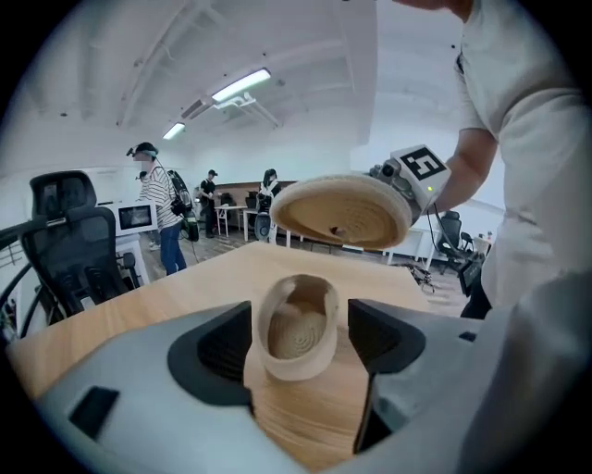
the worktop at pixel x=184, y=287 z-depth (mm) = 336
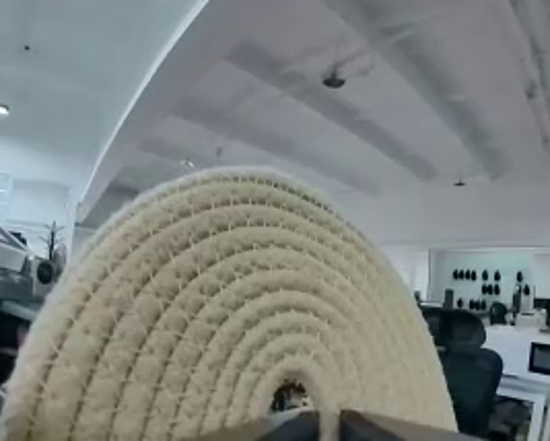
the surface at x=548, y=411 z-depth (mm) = 1589
